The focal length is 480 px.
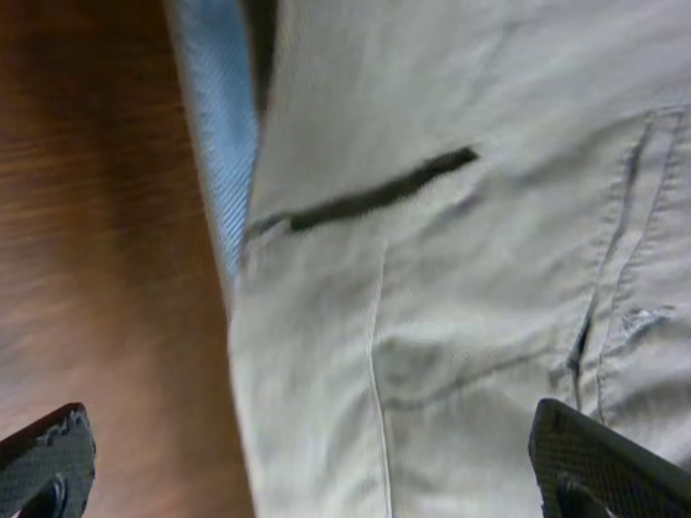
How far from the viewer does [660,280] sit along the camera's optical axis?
0.189m

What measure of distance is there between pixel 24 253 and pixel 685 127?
193 mm

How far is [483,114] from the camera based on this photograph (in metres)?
0.126

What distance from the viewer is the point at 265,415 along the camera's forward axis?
0.140 meters

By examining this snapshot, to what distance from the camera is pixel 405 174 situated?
0.124 m

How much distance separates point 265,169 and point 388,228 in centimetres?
3.9

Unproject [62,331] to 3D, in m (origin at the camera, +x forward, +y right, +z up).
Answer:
(0.104, -0.064, -0.016)

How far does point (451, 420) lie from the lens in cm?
17.9

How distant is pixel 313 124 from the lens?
0.349 ft

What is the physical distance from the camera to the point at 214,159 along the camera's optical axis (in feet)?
0.331

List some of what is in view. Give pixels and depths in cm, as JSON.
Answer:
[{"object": "dark pocket slit", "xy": [374, 192], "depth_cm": 12.2}]

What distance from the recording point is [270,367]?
132 millimetres

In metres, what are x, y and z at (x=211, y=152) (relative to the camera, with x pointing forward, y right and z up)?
(0.100, -0.029, 0.023)

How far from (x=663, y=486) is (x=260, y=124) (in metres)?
0.091

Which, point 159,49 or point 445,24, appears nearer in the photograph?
point 159,49

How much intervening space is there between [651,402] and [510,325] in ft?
0.377

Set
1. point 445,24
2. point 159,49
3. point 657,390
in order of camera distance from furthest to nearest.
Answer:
point 657,390 → point 445,24 → point 159,49
